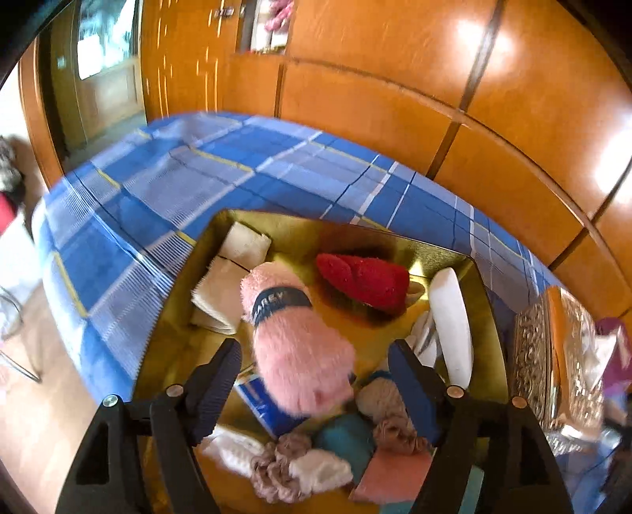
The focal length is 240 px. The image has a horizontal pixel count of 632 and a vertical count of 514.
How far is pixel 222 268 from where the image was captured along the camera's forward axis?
7.80 inches

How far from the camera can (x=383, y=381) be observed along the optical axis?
158 mm

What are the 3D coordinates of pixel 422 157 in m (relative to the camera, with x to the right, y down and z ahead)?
(0.220, -0.241, 0.416)

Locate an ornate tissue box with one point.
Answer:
[553, 364]

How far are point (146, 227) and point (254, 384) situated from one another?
0.238 metres

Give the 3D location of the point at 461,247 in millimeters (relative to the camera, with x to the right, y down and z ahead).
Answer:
(216, -43, 310)

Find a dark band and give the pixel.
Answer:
(282, 302)

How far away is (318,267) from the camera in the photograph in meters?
0.234

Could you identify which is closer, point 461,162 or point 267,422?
point 267,422

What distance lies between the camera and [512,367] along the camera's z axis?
0.611 ft

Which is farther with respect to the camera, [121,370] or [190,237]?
[190,237]

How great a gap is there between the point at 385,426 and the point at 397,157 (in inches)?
19.08

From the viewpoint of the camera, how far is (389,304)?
0.703 ft

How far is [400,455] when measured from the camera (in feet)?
0.423

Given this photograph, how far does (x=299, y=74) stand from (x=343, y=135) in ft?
0.588

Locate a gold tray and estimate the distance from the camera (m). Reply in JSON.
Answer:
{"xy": [484, 303], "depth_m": 0.198}

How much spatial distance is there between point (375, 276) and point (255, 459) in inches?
6.75

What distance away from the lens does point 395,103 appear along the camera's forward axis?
1.190ft

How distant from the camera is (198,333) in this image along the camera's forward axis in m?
0.190

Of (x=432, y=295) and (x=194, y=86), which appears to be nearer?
(x=432, y=295)
